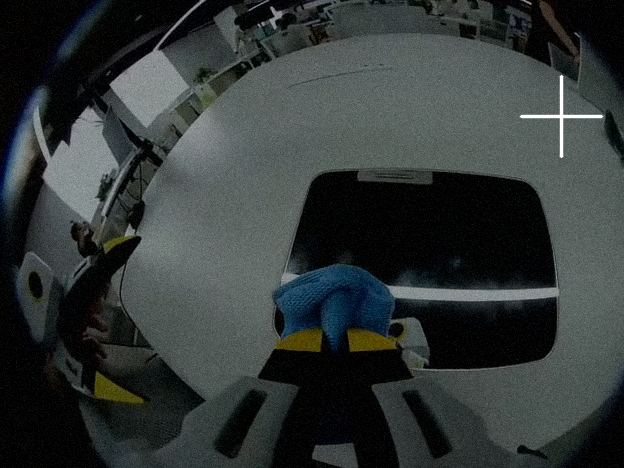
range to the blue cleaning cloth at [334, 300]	10.2 centimetres.
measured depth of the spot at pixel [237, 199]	24.2 centimetres.
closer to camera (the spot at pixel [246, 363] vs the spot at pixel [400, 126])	The spot at pixel [246, 363].
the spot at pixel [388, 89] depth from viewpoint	25.9 centimetres.
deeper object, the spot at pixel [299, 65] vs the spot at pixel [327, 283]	The spot at pixel [299, 65].
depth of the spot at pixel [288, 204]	20.8 centimetres.
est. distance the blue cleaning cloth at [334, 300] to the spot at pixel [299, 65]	70.4 centimetres.
